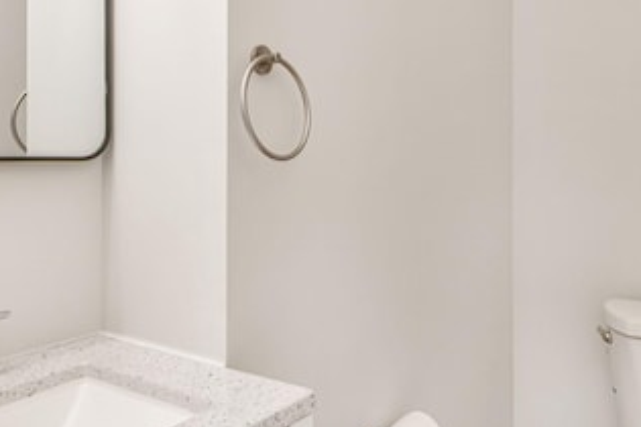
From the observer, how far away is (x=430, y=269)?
4.96ft

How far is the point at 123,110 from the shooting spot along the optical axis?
1.05m

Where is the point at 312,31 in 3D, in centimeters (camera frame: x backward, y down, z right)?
(-109, -32, -2)

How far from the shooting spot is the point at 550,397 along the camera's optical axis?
1994 millimetres

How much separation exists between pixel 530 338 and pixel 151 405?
4.77 ft

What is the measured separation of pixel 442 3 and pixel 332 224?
2.32 feet

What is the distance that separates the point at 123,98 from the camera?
41.3 inches

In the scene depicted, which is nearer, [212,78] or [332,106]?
[212,78]

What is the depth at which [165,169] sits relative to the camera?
997 mm

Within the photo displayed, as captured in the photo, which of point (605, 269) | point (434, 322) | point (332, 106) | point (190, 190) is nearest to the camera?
point (190, 190)

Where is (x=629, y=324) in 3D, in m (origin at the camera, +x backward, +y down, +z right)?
(-1.64, 0.28, 0.78)

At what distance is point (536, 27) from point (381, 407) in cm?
128

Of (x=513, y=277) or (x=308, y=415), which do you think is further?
(x=513, y=277)

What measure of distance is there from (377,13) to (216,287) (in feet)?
2.21

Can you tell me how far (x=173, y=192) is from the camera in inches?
38.8

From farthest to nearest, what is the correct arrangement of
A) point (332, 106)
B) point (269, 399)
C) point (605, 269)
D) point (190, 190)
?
point (605, 269) → point (332, 106) → point (190, 190) → point (269, 399)

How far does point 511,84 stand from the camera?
1.98 meters

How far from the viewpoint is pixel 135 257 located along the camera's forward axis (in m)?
1.04

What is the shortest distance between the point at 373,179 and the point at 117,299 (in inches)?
21.5

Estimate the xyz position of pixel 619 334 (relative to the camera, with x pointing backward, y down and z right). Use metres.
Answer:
(-1.67, 0.31, 0.77)

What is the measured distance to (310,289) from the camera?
111cm

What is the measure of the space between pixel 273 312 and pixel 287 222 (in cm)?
15

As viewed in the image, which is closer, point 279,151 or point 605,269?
point 279,151
